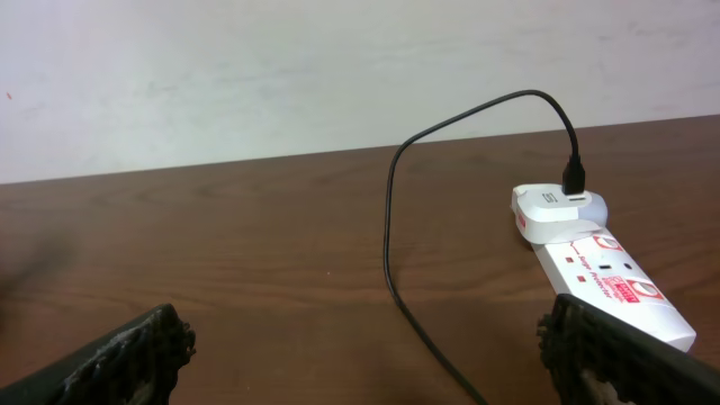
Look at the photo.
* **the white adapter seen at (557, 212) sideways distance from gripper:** 169mm to the right
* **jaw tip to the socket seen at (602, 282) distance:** 260mm
